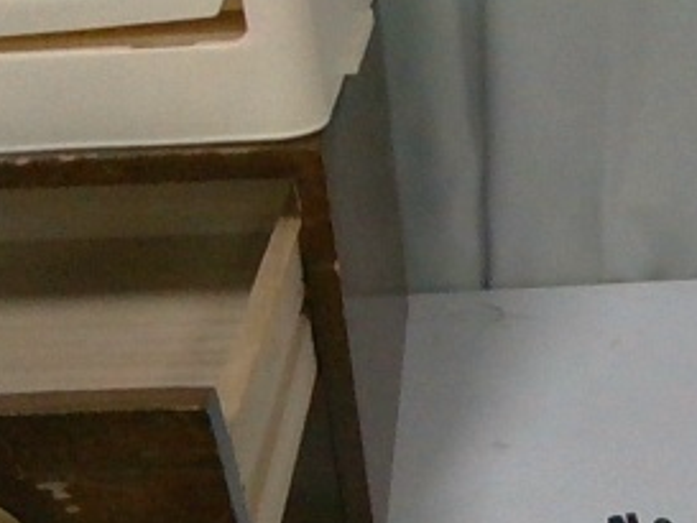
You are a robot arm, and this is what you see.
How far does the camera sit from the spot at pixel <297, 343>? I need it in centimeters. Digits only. 38.8
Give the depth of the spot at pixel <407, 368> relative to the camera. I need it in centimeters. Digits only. 63.9
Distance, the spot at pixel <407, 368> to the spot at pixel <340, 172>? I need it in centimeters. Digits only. 24.3
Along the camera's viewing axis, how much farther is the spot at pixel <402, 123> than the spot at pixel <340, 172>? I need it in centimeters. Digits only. 23.5
